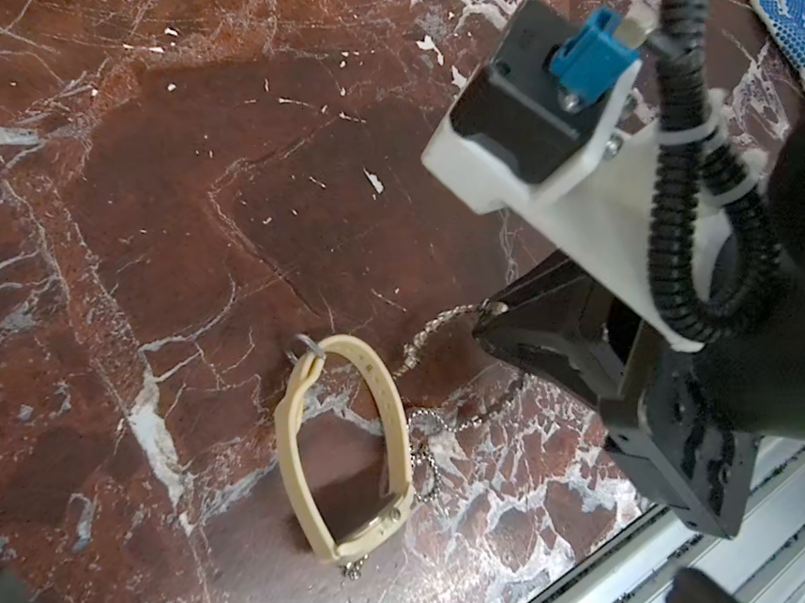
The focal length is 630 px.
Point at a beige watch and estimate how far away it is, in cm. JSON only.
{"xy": [338, 550], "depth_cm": 20.9}
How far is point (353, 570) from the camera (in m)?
0.23
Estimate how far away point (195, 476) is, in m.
0.22
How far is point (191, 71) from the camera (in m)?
0.27
